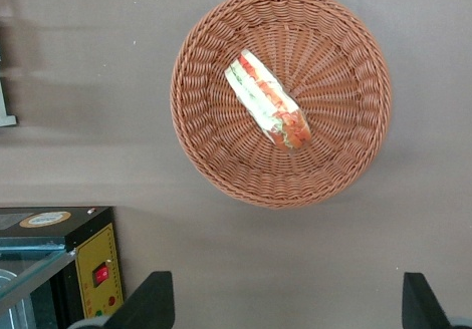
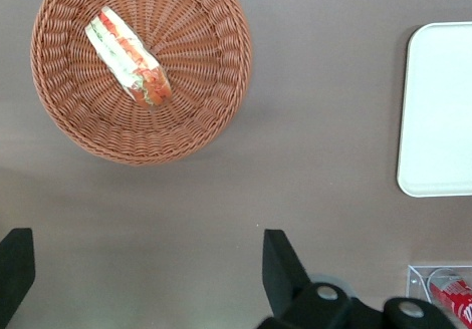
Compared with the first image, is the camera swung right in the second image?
Yes

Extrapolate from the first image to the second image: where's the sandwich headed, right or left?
Left

